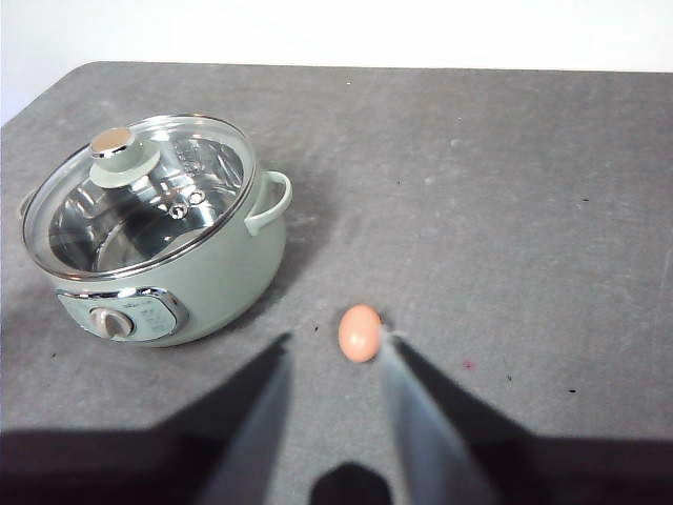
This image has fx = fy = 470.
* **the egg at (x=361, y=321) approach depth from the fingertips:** 0.29 m
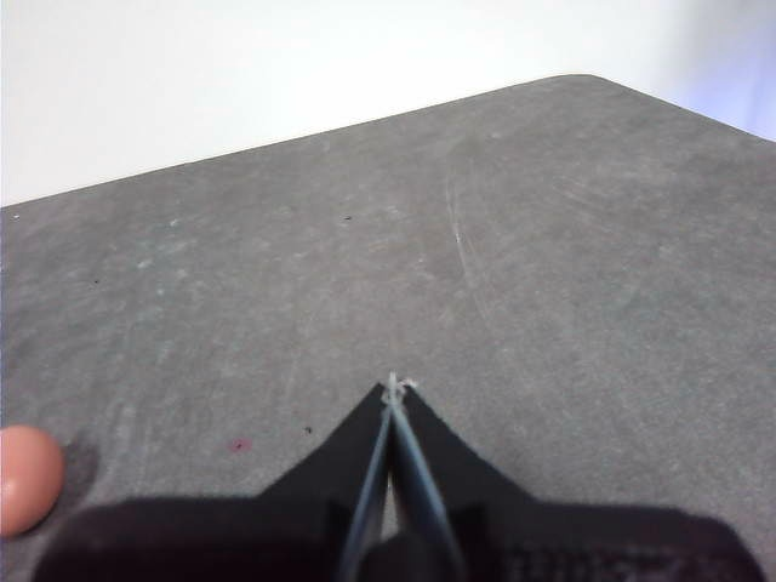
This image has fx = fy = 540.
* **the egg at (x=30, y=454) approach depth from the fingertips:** 0.11 m
